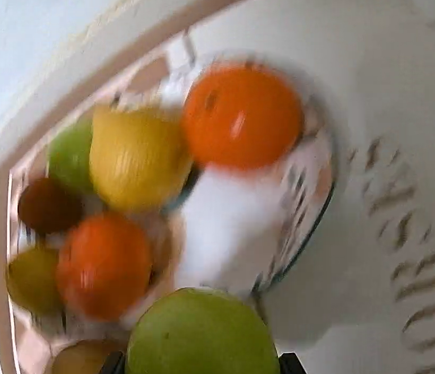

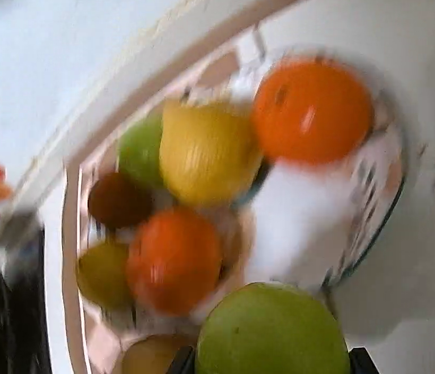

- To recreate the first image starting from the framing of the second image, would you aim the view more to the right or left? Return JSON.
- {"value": "right"}
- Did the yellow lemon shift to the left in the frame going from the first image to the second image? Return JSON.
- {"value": "no"}
